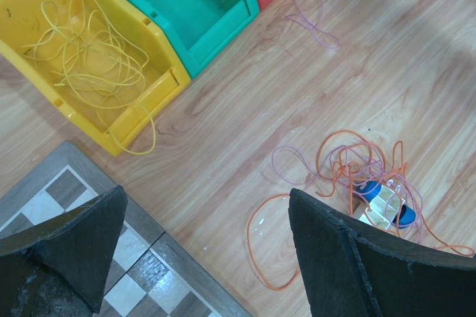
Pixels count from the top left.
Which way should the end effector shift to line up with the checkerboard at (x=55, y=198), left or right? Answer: Left.
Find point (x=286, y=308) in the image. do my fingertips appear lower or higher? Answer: Higher.
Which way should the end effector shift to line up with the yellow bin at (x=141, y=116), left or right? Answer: Left.
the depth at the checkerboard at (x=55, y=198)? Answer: Roughly 29.0 centimetres.
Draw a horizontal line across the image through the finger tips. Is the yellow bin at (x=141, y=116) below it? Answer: No.
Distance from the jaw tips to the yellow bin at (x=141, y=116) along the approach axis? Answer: Roughly 14.5 centimetres.
